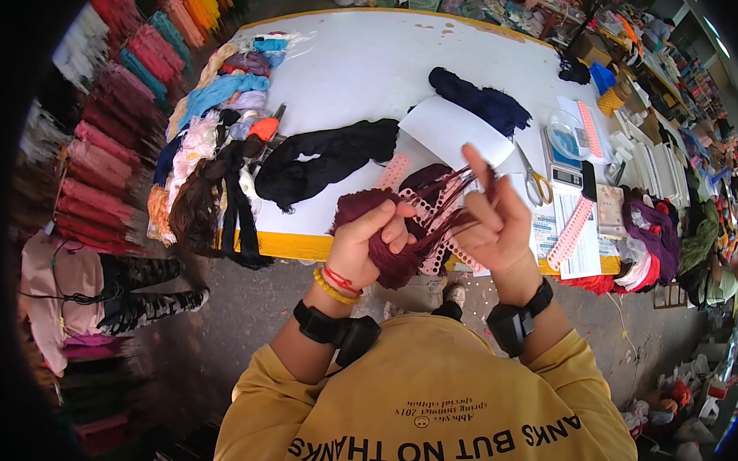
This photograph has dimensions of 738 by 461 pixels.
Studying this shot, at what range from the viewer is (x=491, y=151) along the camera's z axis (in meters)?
0.626

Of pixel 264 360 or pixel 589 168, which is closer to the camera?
pixel 264 360

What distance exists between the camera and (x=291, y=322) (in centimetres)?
27.9

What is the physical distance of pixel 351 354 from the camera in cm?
27.6

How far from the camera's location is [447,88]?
0.680m

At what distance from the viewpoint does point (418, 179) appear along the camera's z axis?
663 millimetres

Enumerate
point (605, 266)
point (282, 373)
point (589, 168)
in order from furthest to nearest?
point (589, 168)
point (605, 266)
point (282, 373)

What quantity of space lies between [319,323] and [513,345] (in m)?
0.227

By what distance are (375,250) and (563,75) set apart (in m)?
1.267

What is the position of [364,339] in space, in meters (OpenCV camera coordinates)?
(-0.007, 0.127, 0.275)

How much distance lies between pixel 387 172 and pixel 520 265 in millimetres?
484

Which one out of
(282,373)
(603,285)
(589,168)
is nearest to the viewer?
(282,373)

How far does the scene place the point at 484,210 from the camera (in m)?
0.232

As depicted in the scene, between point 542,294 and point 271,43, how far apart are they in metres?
1.140

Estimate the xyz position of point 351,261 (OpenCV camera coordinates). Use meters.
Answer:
(-0.018, 0.032, 0.256)

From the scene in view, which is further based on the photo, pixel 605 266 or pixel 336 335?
pixel 605 266

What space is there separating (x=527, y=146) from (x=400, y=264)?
0.710 meters

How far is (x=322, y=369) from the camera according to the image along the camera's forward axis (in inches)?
10.78

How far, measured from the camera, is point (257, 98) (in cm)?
69.7

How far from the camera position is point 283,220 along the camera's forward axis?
0.649m

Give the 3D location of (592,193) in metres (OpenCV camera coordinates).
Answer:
(0.802, -0.144, 0.643)

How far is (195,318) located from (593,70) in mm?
2658

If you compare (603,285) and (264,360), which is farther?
(603,285)
